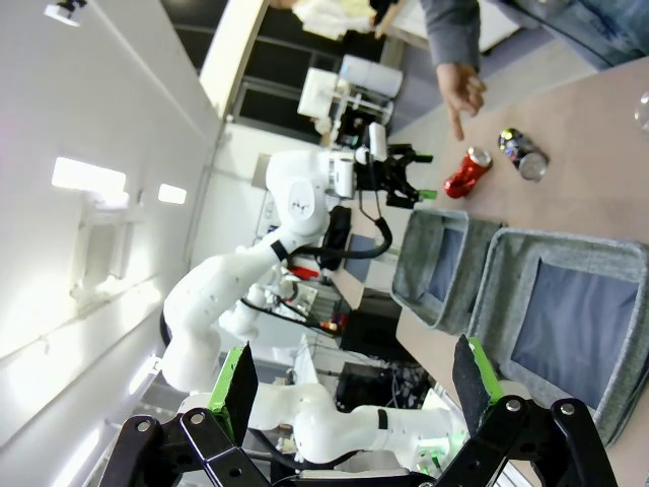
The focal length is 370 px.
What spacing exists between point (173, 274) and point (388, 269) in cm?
319.9

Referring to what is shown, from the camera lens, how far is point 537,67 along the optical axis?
1805 mm

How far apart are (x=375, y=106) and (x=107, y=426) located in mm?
5020

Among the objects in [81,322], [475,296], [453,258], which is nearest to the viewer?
[475,296]

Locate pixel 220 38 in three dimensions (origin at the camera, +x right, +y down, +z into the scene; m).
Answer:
(-1.343, -2.812, 4.197)

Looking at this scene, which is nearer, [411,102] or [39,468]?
[39,468]

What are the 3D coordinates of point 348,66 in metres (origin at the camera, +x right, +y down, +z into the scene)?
(0.320, -2.382, 4.360)

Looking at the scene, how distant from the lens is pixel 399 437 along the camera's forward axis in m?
0.808

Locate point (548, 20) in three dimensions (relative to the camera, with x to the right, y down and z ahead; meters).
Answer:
(0.359, -0.371, 0.433)

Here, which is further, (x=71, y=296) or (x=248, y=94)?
(x=248, y=94)

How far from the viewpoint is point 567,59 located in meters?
1.525

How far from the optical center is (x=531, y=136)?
1.901ft

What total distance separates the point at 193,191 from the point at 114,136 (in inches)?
89.07

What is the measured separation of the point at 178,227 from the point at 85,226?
2179 millimetres

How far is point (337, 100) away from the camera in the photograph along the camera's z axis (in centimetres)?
485.8

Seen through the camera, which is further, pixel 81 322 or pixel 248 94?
pixel 248 94

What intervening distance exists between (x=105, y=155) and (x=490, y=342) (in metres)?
2.960

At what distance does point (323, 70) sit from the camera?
4681 mm

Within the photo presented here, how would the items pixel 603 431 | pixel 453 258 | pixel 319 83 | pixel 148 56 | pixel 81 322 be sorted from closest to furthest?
pixel 603 431, pixel 453 258, pixel 81 322, pixel 148 56, pixel 319 83

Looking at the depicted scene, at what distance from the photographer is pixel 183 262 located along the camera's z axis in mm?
5029

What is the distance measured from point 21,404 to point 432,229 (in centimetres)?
255.4

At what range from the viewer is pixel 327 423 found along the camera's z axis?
76.1 cm

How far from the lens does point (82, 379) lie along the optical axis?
8.432 feet
